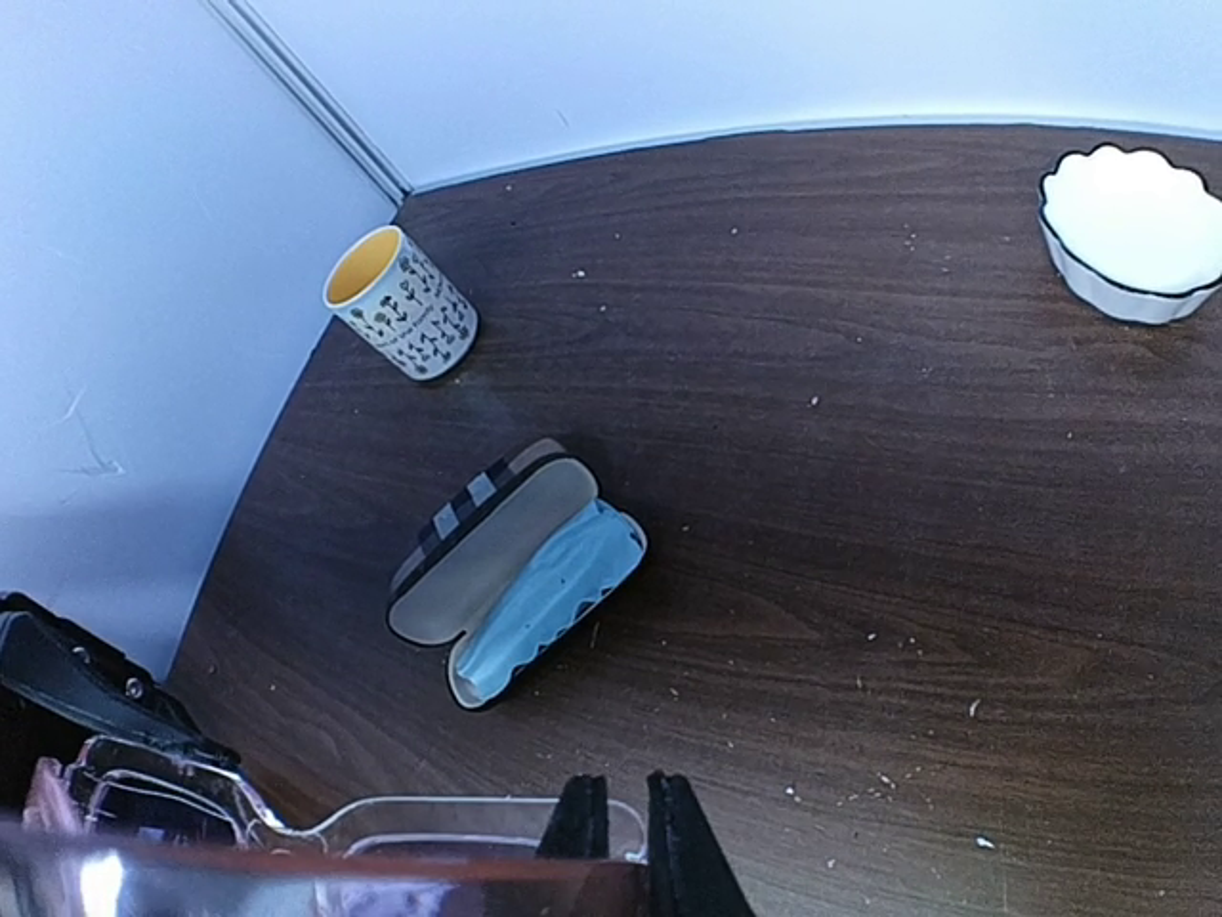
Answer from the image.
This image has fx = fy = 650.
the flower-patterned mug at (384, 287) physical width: 3 inches
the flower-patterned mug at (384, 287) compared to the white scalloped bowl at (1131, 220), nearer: the white scalloped bowl
